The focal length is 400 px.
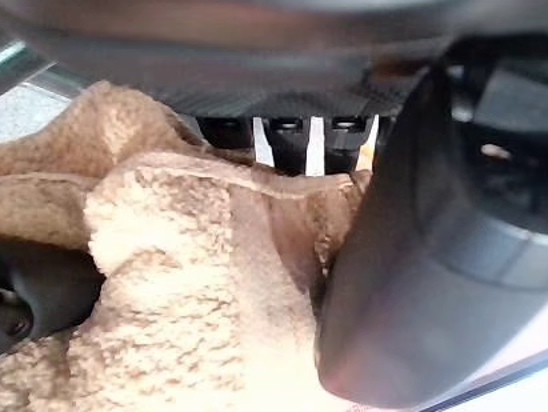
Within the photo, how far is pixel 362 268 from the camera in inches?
2.90

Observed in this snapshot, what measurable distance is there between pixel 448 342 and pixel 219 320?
4.7 centimetres

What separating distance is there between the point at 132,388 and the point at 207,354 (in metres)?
0.02

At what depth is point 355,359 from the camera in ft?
0.28

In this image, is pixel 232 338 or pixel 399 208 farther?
pixel 232 338

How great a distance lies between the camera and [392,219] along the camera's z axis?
6.1cm

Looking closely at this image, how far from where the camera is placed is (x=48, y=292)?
102mm

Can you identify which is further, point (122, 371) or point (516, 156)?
point (122, 371)

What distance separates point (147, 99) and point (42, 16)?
0.157 feet

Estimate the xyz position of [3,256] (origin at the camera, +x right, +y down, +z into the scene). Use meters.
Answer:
(-0.065, 0.012, 0.106)

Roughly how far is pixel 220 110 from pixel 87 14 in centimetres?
2.9

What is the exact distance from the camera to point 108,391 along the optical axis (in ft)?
0.30

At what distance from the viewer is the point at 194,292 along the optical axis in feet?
0.28

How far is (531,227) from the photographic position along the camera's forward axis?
44 millimetres

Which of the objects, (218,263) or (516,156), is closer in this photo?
(516,156)

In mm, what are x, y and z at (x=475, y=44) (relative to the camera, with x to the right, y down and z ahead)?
(26, -21, 50)

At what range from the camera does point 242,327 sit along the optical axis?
8.9cm

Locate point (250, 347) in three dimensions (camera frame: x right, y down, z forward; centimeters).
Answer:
(-0.5, 3.1, 9.0)

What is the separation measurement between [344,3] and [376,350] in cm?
6.5

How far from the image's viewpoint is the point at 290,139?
11.2 centimetres
